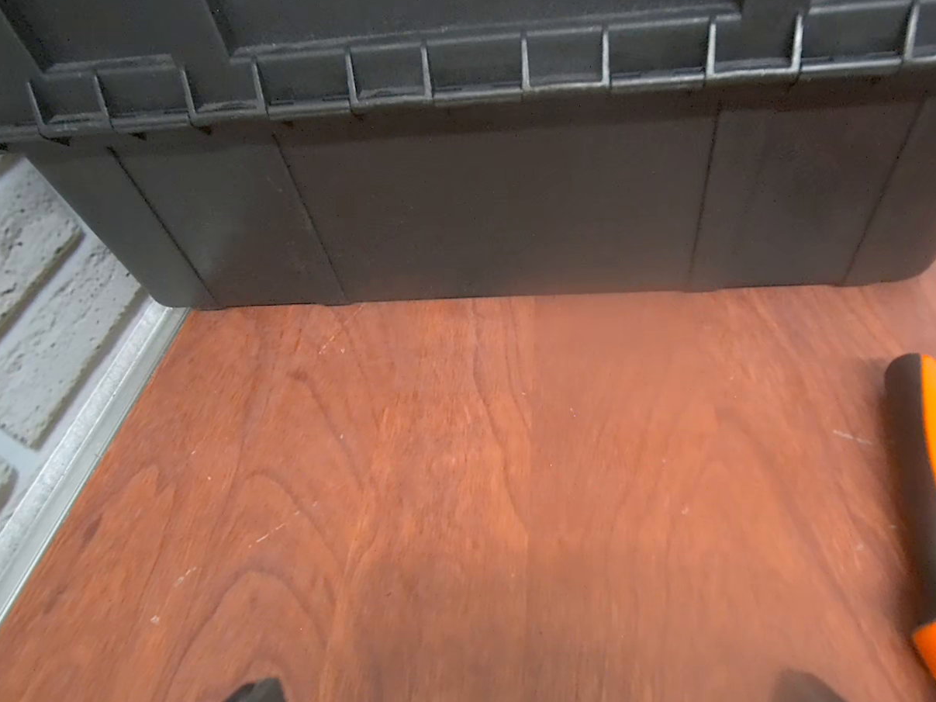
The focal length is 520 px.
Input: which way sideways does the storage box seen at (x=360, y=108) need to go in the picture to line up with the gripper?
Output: right
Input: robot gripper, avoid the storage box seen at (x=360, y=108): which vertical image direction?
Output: down
